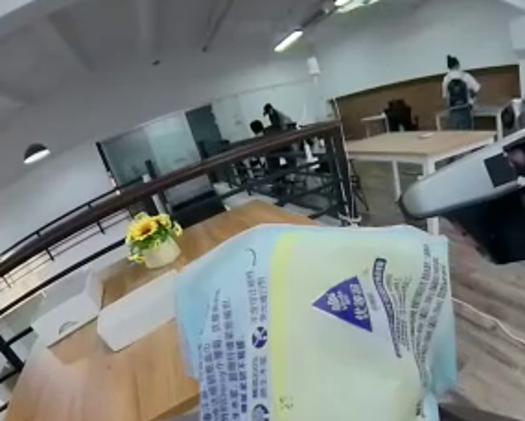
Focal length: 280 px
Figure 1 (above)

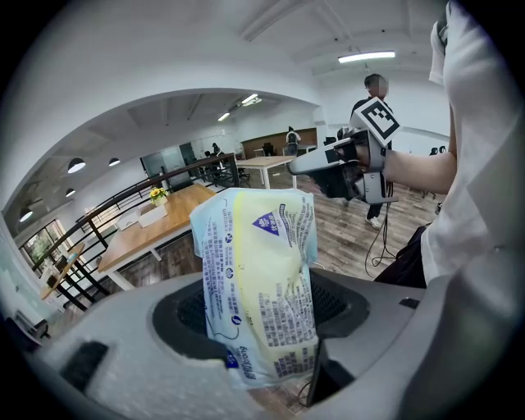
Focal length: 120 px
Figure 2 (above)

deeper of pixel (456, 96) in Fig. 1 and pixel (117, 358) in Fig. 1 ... pixel (456, 96) in Fig. 1
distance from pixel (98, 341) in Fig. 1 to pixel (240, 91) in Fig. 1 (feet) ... 22.9
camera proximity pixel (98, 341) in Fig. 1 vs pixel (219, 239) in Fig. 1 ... pixel (98, 341) in Fig. 1
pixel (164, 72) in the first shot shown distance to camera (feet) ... 20.4
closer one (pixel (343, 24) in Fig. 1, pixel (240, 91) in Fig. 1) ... pixel (343, 24) in Fig. 1
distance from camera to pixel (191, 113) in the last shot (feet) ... 14.5
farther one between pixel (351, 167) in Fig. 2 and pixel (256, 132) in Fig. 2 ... pixel (256, 132) in Fig. 2
